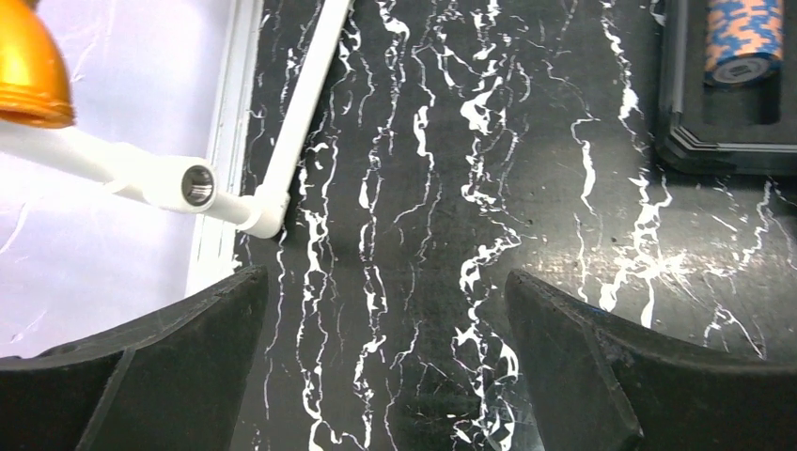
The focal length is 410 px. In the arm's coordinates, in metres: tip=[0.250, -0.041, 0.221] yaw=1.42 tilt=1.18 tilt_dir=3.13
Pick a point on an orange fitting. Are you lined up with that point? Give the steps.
Orange fitting: pixel (34, 79)
Spot straight below the gripper: (465, 315)
Error right in the picture ≈ -0.066 m
Error up in the picture ≈ 0.042 m
Picture right, in the arm's axes = (cos(yaw), sin(yaw)) = (cos(1.42), sin(1.42)) = (0.150, 0.989)
Picture up, in the arm's axes = (-sin(yaw), cos(yaw)) = (-0.989, 0.150)
Move = error right * picture right + error up * picture up = -0.066 * (0.150, 0.989) + 0.042 * (-0.989, 0.150) = (-0.051, -0.059) m
New position = tip + move = (0.250, -0.041) + (-0.051, -0.059) = (0.199, -0.100) m
Distance to move = sqrt((-0.051)^2 + (-0.059)^2) = 0.078 m
Lined up (within 0.02 m)? 0.078 >= 0.02, so no
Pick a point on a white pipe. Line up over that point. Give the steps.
White pipe: pixel (273, 190)
Spot straight below the gripper: (465, 315)
Error right in the picture ≈ -0.178 m
Error up in the picture ≈ 0.123 m
Picture right, in the arm's axes = (cos(yaw), sin(yaw)) = (cos(1.42), sin(1.42)) = (0.150, 0.989)
Picture up, in the arm's axes = (-sin(yaw), cos(yaw)) = (-0.989, 0.150)
Move = error right * picture right + error up * picture up = -0.178 * (0.150, 0.989) + 0.123 * (-0.989, 0.150) = (-0.148, -0.158) m
New position = tip + move = (0.250, -0.041) + (-0.148, -0.158) = (0.102, -0.199) m
Distance to move = sqrt((-0.148)^2 + (-0.158)^2) = 0.216 m
Lined up before the move (within 0.02 m)? 0.216 >= 0.02, so no
